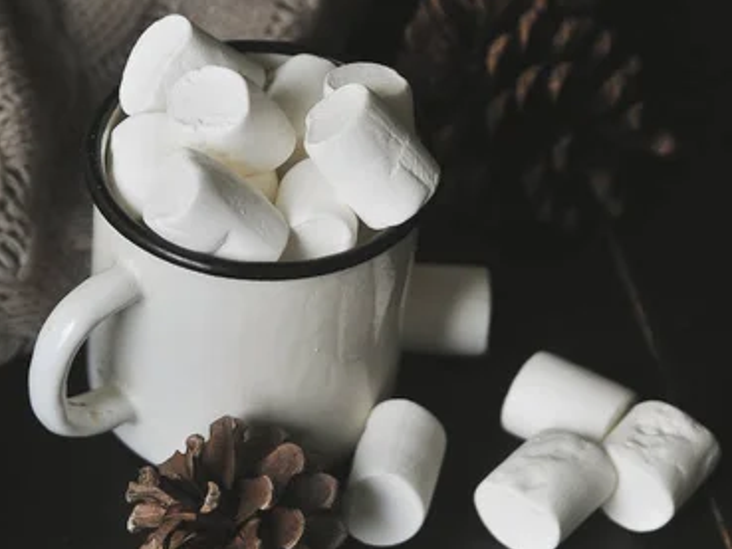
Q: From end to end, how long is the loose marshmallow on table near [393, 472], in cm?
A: About 3.8 centimetres
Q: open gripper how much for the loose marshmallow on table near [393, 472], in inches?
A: About 0.9 inches
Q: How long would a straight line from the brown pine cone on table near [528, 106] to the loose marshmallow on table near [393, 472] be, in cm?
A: About 13.7 centimetres
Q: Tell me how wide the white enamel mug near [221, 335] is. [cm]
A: About 8.9 centimetres
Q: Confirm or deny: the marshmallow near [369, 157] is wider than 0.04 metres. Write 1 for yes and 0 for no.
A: 0
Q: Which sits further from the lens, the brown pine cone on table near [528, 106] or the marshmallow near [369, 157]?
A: The brown pine cone on table
